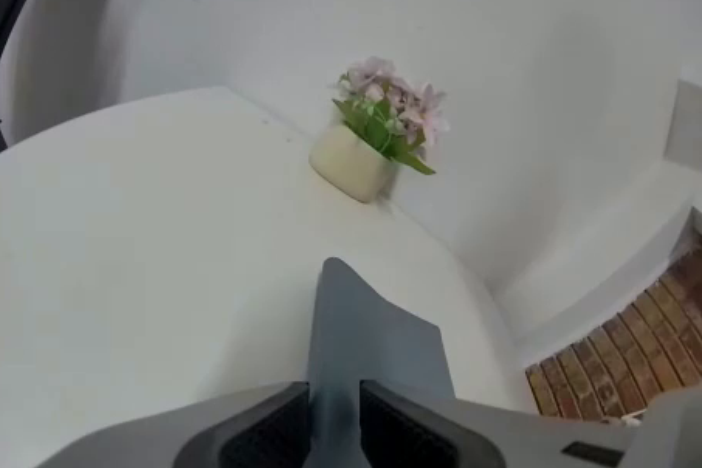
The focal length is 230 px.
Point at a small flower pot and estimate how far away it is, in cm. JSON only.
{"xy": [341, 158], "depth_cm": 31.8}
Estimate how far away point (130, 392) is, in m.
0.07
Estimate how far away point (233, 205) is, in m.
0.18
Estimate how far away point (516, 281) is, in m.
0.61
